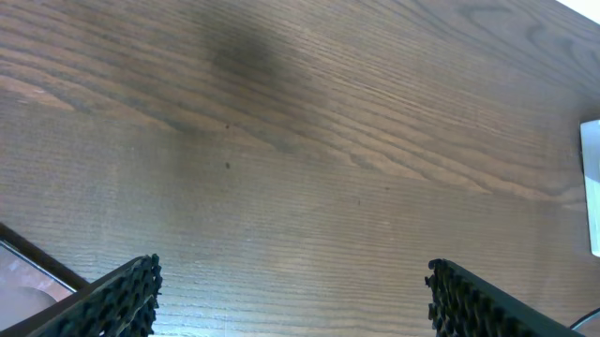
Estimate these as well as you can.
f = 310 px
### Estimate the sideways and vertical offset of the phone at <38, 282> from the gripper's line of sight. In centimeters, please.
Roughly 17.9 centimetres to the left and 8.8 centimetres down.

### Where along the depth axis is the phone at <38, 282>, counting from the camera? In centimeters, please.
Depth: 20.6 centimetres.

